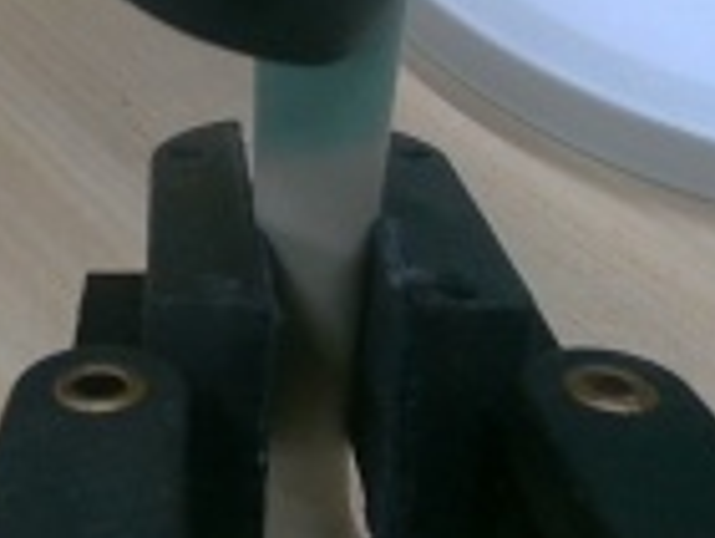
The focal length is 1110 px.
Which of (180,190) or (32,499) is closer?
(32,499)

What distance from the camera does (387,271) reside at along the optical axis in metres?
0.076

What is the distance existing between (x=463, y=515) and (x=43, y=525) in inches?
1.23

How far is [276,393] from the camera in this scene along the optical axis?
0.086m

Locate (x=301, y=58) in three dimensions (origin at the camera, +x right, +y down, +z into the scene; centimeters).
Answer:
(-0.3, -1.2, 6.4)

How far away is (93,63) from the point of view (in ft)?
0.615

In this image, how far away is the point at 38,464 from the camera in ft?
0.202

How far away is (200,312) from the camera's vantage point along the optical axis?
0.236ft

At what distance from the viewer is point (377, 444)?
0.264 feet

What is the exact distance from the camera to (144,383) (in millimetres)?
69

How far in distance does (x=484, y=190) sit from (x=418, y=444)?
0.337 ft

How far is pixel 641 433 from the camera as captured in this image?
69 millimetres

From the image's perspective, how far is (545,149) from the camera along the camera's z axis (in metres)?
0.179

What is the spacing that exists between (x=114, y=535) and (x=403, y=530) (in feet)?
0.086

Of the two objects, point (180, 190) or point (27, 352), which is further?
point (27, 352)

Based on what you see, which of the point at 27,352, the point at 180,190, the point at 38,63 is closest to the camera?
the point at 180,190

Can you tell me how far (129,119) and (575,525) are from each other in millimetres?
133

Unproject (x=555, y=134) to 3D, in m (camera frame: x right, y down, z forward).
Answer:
(0.030, -0.021, 0.179)

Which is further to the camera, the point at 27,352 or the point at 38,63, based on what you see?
the point at 38,63

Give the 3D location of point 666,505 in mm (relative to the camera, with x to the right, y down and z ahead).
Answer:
(16, 12, 63)

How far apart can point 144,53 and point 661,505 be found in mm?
145

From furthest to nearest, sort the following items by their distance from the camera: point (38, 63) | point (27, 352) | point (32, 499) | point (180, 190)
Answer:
point (38, 63)
point (27, 352)
point (180, 190)
point (32, 499)
